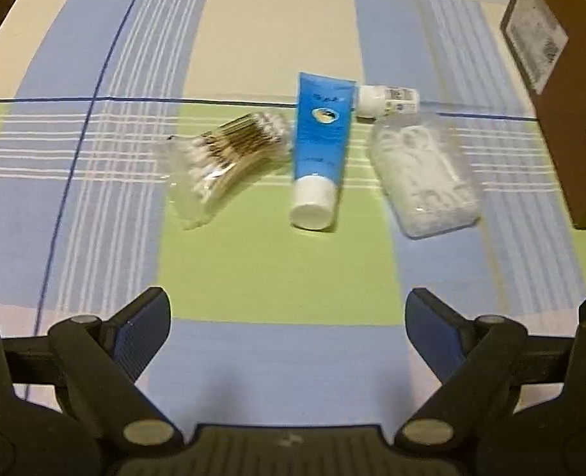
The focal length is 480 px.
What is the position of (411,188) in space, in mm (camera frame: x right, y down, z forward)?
(76, -31, 298)

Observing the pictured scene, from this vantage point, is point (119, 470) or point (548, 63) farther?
point (548, 63)

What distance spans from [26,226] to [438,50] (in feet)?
1.213

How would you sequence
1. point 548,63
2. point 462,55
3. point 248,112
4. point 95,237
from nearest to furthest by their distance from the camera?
point 95,237
point 248,112
point 548,63
point 462,55

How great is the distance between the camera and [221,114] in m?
0.340

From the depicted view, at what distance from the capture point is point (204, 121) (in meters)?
0.335

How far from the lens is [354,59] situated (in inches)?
14.95

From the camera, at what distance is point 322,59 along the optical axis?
37.7 cm

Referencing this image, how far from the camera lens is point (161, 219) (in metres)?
0.294

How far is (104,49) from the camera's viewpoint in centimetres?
36.2

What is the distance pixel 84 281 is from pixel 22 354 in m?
0.193

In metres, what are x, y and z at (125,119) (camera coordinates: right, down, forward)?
(-0.125, -0.085, 0.330)

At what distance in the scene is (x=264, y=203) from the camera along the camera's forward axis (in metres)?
0.307

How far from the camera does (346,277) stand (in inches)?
11.27

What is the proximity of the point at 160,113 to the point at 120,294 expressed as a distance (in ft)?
0.470

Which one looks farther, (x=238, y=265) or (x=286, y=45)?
(x=286, y=45)

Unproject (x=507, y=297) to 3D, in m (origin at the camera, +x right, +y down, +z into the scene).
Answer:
(0.139, 0.042, 0.286)

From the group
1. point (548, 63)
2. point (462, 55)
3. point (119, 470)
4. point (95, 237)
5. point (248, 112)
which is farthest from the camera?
point (462, 55)

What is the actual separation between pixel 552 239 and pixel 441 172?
0.102 meters

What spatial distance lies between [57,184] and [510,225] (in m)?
0.318

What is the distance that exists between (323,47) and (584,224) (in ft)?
0.849

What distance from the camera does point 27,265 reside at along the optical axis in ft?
0.878

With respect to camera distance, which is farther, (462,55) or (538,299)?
(462,55)
